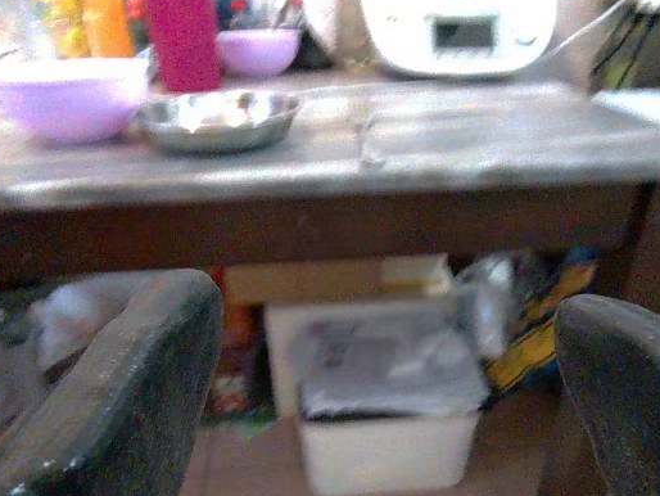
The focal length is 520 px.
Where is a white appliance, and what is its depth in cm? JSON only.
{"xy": [429, 28], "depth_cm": 75.8}
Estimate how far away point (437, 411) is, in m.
0.868
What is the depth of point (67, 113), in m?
0.454
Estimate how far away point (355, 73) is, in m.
0.858
